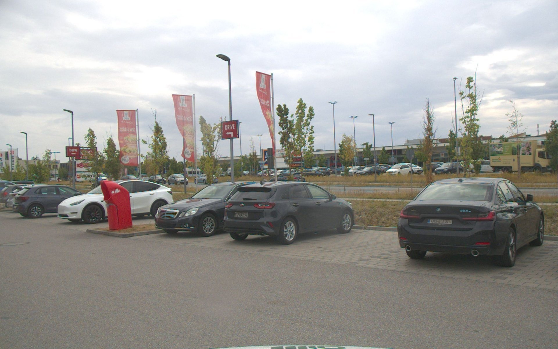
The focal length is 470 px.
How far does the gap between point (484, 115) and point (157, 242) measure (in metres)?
11.9

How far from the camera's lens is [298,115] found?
69.4 ft

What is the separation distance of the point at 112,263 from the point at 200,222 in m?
3.96

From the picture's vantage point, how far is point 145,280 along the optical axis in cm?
735

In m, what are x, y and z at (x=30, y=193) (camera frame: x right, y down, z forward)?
(-11.56, 0.97, 21.46)

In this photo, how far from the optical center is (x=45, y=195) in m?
21.8

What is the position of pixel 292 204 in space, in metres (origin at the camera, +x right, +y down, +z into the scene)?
(0.22, 0.77, 11.36)

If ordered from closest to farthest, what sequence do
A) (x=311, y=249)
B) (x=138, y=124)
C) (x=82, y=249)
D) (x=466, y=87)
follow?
1. (x=311, y=249)
2. (x=82, y=249)
3. (x=466, y=87)
4. (x=138, y=124)

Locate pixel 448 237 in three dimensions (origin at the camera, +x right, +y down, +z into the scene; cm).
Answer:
(266, 101, 758)

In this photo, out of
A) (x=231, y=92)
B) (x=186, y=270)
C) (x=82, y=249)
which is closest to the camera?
(x=186, y=270)

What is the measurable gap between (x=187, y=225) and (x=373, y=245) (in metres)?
5.12

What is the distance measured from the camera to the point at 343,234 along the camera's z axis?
1289cm

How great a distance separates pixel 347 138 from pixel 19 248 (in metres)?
47.1

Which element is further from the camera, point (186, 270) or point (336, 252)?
point (336, 252)

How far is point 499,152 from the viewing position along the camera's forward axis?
53.1m

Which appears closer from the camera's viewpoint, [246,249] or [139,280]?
[139,280]

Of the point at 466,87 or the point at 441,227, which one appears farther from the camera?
the point at 466,87

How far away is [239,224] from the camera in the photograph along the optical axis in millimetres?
11215

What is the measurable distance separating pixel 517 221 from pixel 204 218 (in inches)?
320

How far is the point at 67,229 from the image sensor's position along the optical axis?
54.0 feet

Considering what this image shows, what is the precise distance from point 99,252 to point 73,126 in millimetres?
22031

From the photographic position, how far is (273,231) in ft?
35.6

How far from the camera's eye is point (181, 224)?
1286 centimetres
